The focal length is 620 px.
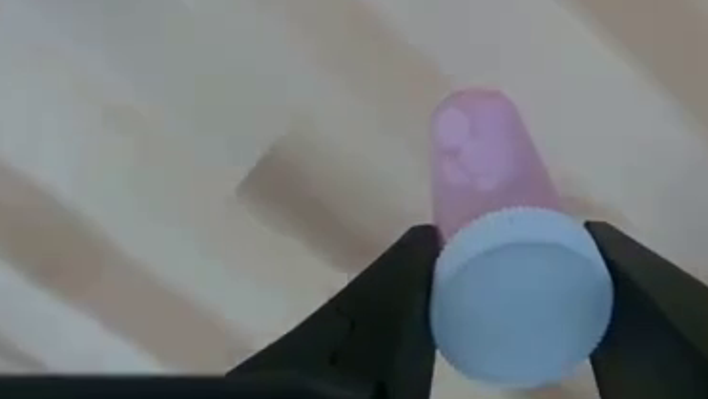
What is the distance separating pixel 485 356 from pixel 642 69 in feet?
0.50

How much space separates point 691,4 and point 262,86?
5.87 inches

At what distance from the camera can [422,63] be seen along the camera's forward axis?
0.21 m

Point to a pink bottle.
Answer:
(478,167)

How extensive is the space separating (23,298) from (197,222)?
8.6 cm

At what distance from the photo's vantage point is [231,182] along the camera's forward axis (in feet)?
0.79

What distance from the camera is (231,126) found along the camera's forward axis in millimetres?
230

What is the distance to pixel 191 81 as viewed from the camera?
22.4cm

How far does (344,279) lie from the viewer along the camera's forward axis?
0.25 meters

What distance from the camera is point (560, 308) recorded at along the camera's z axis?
83 mm

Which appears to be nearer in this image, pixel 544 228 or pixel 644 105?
pixel 544 228

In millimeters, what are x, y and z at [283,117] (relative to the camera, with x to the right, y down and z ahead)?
(-24, -30, 225)

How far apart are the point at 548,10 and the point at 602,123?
45 mm

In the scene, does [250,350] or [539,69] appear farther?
[250,350]

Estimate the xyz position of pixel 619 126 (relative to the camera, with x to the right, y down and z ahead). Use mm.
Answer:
(94, -26, 208)

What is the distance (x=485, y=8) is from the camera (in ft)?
0.65

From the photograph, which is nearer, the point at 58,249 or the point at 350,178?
the point at 350,178

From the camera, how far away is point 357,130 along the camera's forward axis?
0.733 ft
